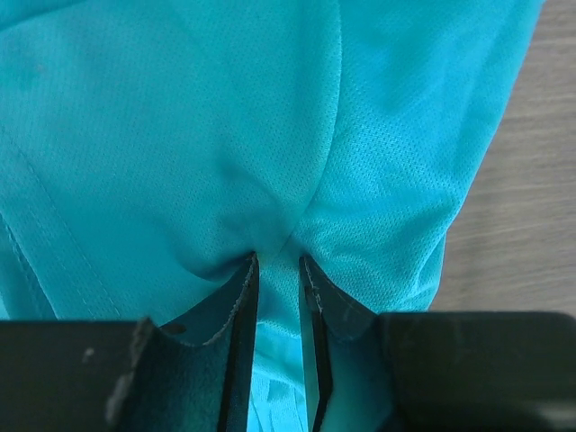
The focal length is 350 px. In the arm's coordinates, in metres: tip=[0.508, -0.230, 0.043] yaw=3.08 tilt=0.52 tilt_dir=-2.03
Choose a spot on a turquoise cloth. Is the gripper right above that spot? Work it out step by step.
Turquoise cloth: at (183, 135)
Where the gripper would land: (278, 255)
Offset right in the picture ~ -0.034 m
Offset up in the picture ~ 0.052 m
Picture right, in the arm's axes = (cos(yaw), sin(yaw)) = (cos(3.08), sin(3.08)) = (-0.998, 0.062)
Picture up, in the arm's axes = (-sin(yaw), cos(yaw)) = (-0.062, -0.998)
Move = offset right * picture right + offset up * picture up = -0.034 * (-0.998, 0.062) + 0.052 * (-0.062, -0.998) = (0.031, -0.054) m
Target = tip + move = (0.508, -0.230) + (0.031, -0.054) = (0.539, -0.284) m
Length of the move = sqrt(0.031**2 + (-0.054)**2) = 0.062 m
Lined up (within 0.02 m)? 0.062 >= 0.02, so no
